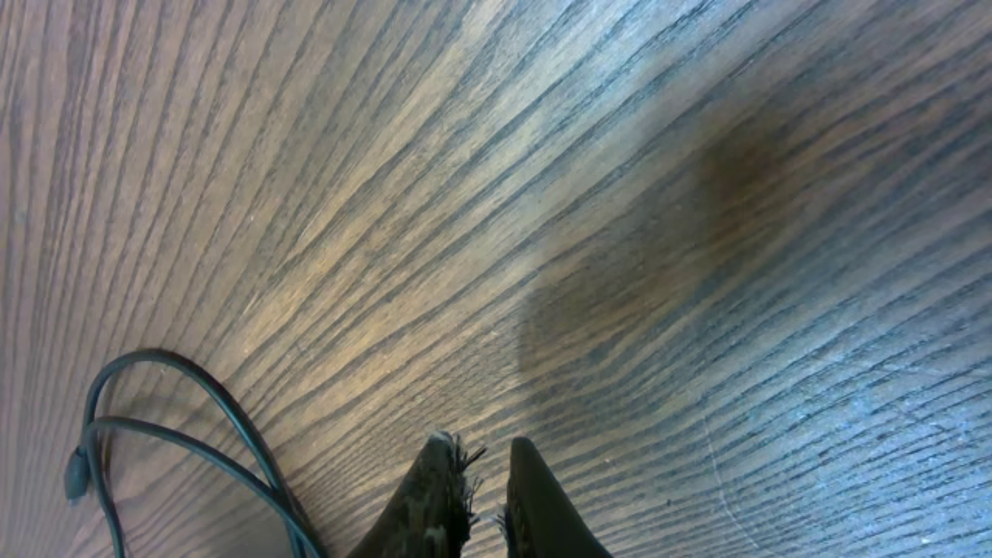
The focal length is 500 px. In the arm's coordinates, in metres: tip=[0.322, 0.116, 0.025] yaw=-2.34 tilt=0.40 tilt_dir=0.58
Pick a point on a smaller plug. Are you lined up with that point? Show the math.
Smaller plug: at (78, 470)
Going straight down, the gripper lands at: (545, 373)
Error right in the picture ≈ -0.243 m
Error up in the picture ≈ -0.114 m
Picture right, in the arm's axes = (cos(yaw), sin(yaw)) = (cos(-2.34), sin(-2.34)) = (-0.696, -0.718)
Picture up, in the arm's axes = (-sin(yaw), cos(yaw)) = (0.718, -0.696)
Move = error right × picture right + error up × picture up = -0.243 × (-0.696, -0.718) + (-0.114) × (0.718, -0.696) = (0.087, 0.254) m
Goal = tip + move = (0.322, 0.116) + (0.087, 0.254) = (0.409, 0.370) m
Length of the move = √(0.087² + 0.254²) = 0.268 m
Lined up (within 0.02 m)? 0.268 ≥ 0.02, so no
